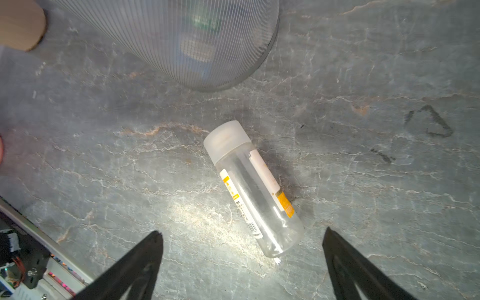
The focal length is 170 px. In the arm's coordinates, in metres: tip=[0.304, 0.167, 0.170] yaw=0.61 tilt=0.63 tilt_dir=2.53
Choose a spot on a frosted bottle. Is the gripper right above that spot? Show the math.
Frosted bottle: at (269, 214)
Where the gripper would land: (262, 202)
Offset right in the image ≈ 0.008 m
Offset up in the image ≈ -0.012 m
Image right, in the arm's axes = (cos(yaw), sin(yaw)) = (cos(0.61), sin(0.61)) = (0.820, 0.573)
Image up, in the arm's axes = (-sin(yaw), cos(yaw)) = (-0.573, 0.820)
Move = offset right × image right + offset up × image up = 0.008 × (0.820, 0.573) + (-0.012) × (-0.573, 0.820) = (0.013, -0.005) m
New position = tip + move = (0.304, 0.167) + (0.013, -0.005) = (0.317, 0.162) m
Length of the move = √(0.013² + (-0.005)²) = 0.014 m
Lined up (within 0.02 m)? 0.014 < 0.02, so yes
